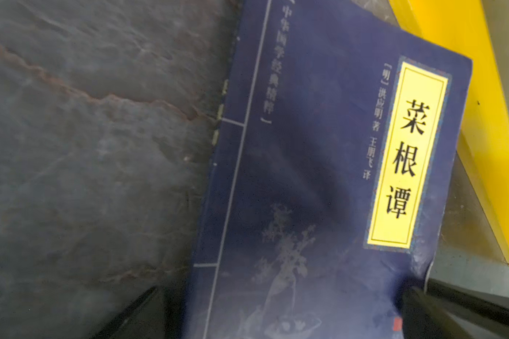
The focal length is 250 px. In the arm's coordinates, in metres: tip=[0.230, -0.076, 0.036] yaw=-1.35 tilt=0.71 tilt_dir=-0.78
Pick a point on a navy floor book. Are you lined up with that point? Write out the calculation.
Navy floor book: at (343, 110)
Spot straight below the gripper: (264, 288)
Offset right in the picture ~ 0.042 m
Offset up in the picture ~ 0.072 m
Picture right, in the arm's axes = (cos(yaw), sin(yaw)) = (cos(-1.35), sin(-1.35)) = (0.219, -0.976)
Picture up, in the arm's axes = (-sin(yaw), cos(yaw)) = (0.976, 0.219)
Move = offset right * picture right + offset up * picture up = 0.042 * (0.219, -0.976) + 0.072 * (0.976, 0.219) = (0.079, -0.025) m
Goal = tip + move = (0.230, -0.076) + (0.079, -0.025) = (0.309, -0.101) m
Distance to move = sqrt(0.079**2 + (-0.025)**2) = 0.083 m
Lined up (within 0.02 m)? 0.083 >= 0.02, so no
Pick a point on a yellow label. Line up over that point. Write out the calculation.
Yellow label: at (421, 90)
Spot straight below the gripper: (264, 288)
Offset right in the picture ~ 0.089 m
Offset up in the picture ~ 0.083 m
Picture right, in the arm's axes = (cos(yaw), sin(yaw)) = (cos(-1.35), sin(-1.35)) = (0.219, -0.976)
Picture up, in the arm's axes = (-sin(yaw), cos(yaw)) = (0.976, 0.219)
Move = offset right * picture right + offset up * picture up = 0.089 * (0.219, -0.976) + 0.083 * (0.976, 0.219) = (0.100, -0.069) m
Goal = tip + move = (0.230, -0.076) + (0.100, -0.069) = (0.330, -0.145) m
Distance to move = sqrt(0.100**2 + (-0.069)**2) = 0.121 m
Lined up before moving (within 0.02 m)? 0.121 >= 0.02, so no
